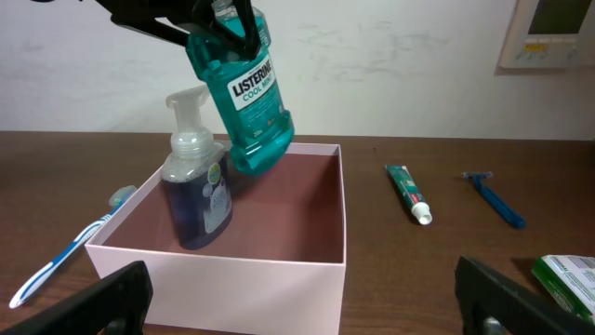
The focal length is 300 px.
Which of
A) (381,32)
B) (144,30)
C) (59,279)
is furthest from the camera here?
(381,32)

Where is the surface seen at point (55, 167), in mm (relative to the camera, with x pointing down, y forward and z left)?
(3, 514, 413)

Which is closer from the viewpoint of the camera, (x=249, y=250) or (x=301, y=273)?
(x=301, y=273)

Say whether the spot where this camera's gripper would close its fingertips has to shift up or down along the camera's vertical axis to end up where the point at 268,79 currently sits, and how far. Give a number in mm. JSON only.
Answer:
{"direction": "up", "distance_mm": 110}

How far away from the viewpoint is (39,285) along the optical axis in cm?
29.7

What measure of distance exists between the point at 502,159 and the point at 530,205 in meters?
0.143

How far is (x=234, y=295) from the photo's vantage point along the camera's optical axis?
0.227 m

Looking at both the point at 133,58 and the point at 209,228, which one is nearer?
the point at 209,228

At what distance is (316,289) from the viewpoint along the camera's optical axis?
0.217 meters

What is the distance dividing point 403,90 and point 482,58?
145 millimetres

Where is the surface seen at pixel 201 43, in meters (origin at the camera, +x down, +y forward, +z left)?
(-0.092, 0.225, 0.070)

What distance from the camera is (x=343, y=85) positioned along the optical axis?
577mm

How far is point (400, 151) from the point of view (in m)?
0.565

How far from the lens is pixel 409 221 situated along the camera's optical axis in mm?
385

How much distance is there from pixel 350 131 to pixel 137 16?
0.492 meters

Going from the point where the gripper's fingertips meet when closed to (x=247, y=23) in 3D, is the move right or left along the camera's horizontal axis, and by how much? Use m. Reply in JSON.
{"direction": "left", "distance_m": 0.034}

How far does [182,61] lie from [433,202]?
50.1cm

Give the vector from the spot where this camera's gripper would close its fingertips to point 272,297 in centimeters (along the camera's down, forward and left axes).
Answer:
(6.3, 13.0, 1.6)

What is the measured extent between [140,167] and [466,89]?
60.8cm

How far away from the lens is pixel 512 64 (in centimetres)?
53.1

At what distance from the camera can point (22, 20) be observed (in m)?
0.553

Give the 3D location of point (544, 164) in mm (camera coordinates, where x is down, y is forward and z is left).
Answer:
(-4, 518, -433)

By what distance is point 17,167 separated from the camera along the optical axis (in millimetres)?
515

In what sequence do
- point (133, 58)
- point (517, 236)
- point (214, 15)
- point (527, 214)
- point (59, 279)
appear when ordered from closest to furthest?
point (214, 15) → point (59, 279) → point (517, 236) → point (527, 214) → point (133, 58)

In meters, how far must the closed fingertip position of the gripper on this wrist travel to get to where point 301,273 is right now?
0.121

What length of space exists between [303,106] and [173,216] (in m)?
0.352

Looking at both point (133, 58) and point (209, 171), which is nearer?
point (209, 171)
